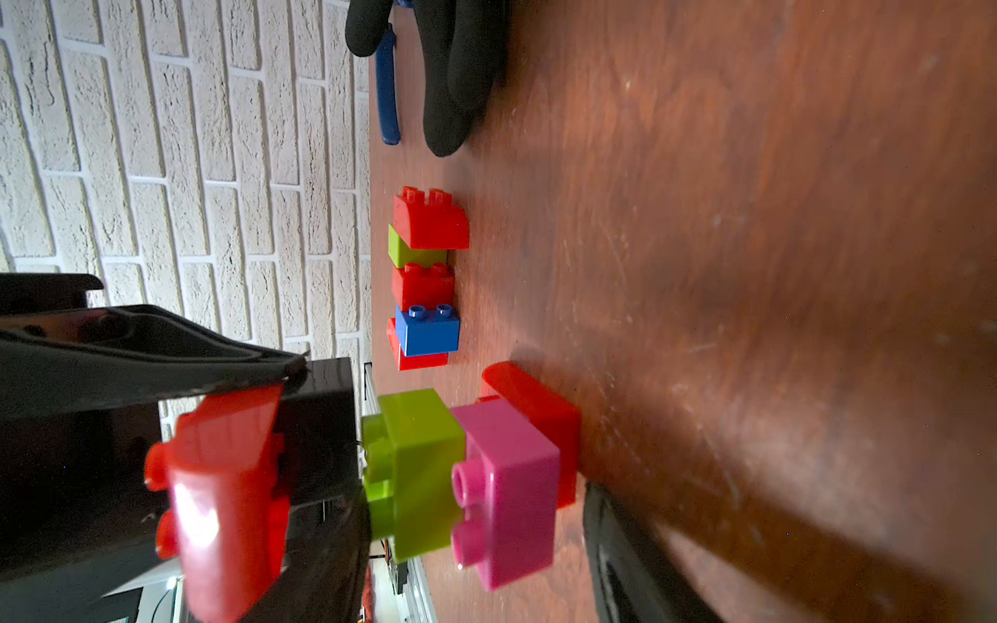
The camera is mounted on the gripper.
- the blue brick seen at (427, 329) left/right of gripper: left
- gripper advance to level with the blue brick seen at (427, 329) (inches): 4
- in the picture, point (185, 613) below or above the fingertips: below
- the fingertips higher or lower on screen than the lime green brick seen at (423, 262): lower
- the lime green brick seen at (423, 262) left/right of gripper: left
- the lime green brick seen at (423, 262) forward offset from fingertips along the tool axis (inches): 5
